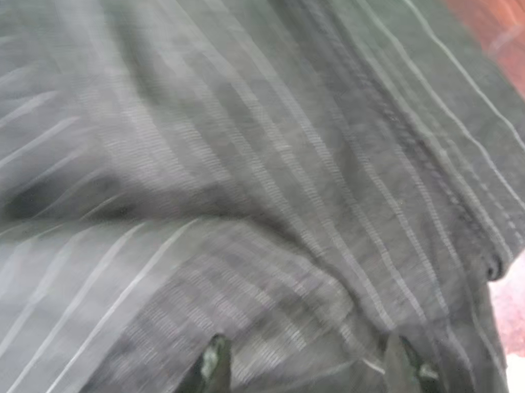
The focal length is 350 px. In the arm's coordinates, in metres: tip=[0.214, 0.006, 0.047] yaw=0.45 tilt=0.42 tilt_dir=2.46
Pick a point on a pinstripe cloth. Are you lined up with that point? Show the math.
Pinstripe cloth: pixel (175, 127)
Spot straight below the gripper: (315, 297)
Error right in the picture ~ -0.048 m
Error up in the picture ~ 0.057 m
Picture right, in the arm's axes = (cos(yaw), sin(yaw)) = (cos(0.45), sin(0.45)) = (0.900, 0.435)
Picture up, in the arm's axes = (-sin(yaw), cos(yaw)) = (-0.435, 0.900)
Move = error right * picture right + error up * picture up = -0.048 * (0.900, 0.435) + 0.057 * (-0.435, 0.900) = (-0.068, 0.030) m
New position = tip + move = (0.214, 0.006) + (-0.068, 0.030) = (0.146, 0.036) m
Length of the move = sqrt((-0.068)**2 + 0.030**2) = 0.074 m
Lined up (within 0.02 m)? 0.074 >= 0.02, so no
